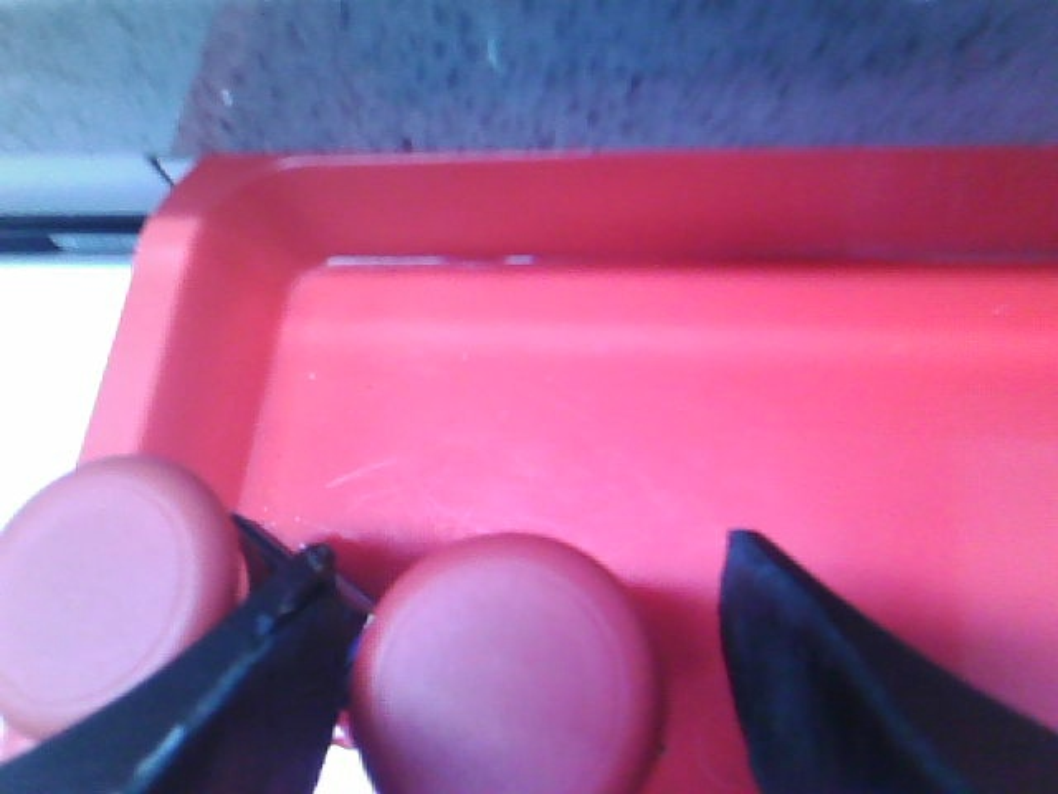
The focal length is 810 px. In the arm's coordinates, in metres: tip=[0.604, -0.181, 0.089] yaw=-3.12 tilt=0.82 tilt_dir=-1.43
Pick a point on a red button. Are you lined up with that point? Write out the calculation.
Red button: at (505, 664)
Spot straight below the gripper: (544, 601)
Gap right in the picture ≈ -0.002 m
Gap up in the picture ≈ -0.010 m
Picture right, in the arm's axes = (cos(yaw), sin(yaw)) = (cos(-3.12), sin(-3.12)) = (-1.000, -0.022)
Picture up, in the arm's axes = (-sin(yaw), cos(yaw)) = (0.022, -1.000)
Move = gap right · picture right + gap up · picture up = -0.002 · (-1.000, -0.022) + (-0.010) · (0.022, -1.000) = (0.002, 0.010) m
Target = tip + move = (0.604, -0.181) + (0.002, 0.010) = (0.606, -0.171) m
Distance to move = √(0.002² + 0.010²) = 0.010 m
Lined up (within 0.02 m)? 0.010 < 0.02, so yes
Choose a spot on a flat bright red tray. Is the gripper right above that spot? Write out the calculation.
Flat bright red tray: at (662, 381)
Spot straight below the gripper: (544, 601)
Gap right in the picture ≈ 0.022 m
Gap up in the picture ≈ 0.061 m
Picture right, in the arm's axes = (cos(yaw), sin(yaw)) = (cos(-3.12), sin(-3.12)) = (-1.000, -0.022)
Picture up, in the arm's axes = (-sin(yaw), cos(yaw)) = (0.022, -1.000)
Move = gap right · picture right + gap up · picture up = 0.022 · (-1.000, -0.022) + 0.061 · (0.022, -1.000) = (-0.021, -0.061) m
Target = tip + move = (0.604, -0.181) + (-0.021, -0.061) = (0.583, -0.242) m
Distance to move = √((-0.021)² + (-0.061)²) = 0.065 m
Lined up (within 0.02 m)? 0.065 ≥ 0.02, so no
